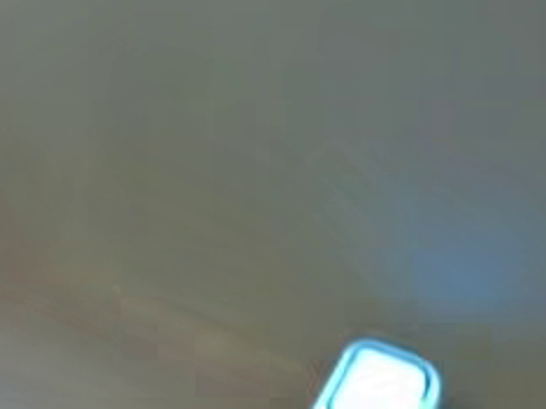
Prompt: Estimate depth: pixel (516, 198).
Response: 613 millimetres

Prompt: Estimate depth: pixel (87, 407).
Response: 686 millimetres

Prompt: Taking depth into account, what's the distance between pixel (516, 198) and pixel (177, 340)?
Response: 380 millimetres

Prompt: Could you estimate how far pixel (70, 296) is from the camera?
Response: 852 millimetres

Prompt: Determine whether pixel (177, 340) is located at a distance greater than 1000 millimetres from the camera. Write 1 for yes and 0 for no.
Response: 0

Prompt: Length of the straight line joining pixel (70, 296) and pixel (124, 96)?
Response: 240 millimetres

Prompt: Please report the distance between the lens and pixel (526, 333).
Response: 648 millimetres

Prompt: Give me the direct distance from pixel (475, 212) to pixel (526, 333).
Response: 115 millimetres

